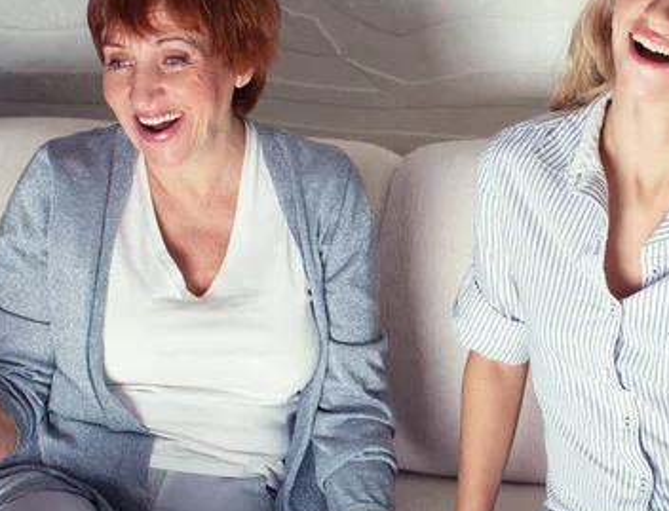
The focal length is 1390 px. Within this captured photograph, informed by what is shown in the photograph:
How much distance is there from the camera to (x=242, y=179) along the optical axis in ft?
5.99

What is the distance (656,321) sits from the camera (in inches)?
60.8

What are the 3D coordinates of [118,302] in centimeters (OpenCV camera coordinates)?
(-27, 6, 178)

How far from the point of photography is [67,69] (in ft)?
8.05

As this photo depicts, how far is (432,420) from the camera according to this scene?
2.01m

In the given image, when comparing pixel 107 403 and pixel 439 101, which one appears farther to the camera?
pixel 439 101

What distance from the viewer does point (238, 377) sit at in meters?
1.78

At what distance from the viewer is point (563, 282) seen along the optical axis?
1597 millimetres

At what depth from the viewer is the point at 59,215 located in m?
1.79

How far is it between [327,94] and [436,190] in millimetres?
388

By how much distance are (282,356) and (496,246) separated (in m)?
0.32

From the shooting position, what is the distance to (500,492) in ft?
6.56

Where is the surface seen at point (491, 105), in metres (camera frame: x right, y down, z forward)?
(0.25, -0.24, 2.24)

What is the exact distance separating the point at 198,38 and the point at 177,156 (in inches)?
5.9

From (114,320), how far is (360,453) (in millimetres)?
358

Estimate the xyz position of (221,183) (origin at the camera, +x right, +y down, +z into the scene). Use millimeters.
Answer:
(-148, -95, 1833)

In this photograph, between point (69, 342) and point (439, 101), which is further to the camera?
point (439, 101)

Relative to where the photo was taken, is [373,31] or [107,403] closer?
[107,403]

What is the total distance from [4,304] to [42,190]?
16 centimetres

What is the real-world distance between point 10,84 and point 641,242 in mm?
1330

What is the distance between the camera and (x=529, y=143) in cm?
168
